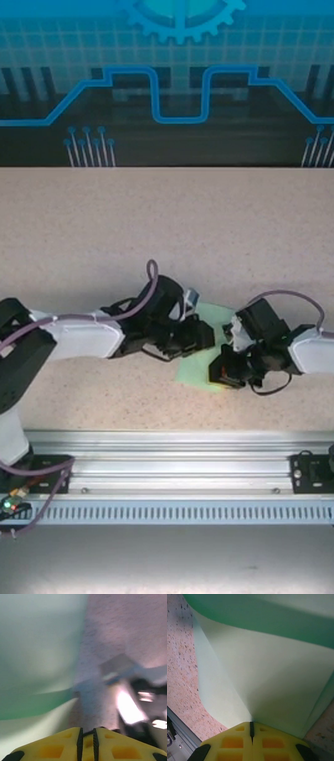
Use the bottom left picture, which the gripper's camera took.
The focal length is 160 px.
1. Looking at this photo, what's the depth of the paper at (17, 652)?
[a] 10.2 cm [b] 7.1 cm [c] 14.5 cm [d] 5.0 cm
a
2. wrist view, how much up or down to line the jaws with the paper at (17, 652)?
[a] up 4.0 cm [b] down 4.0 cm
a
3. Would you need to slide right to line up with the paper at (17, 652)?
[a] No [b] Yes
a
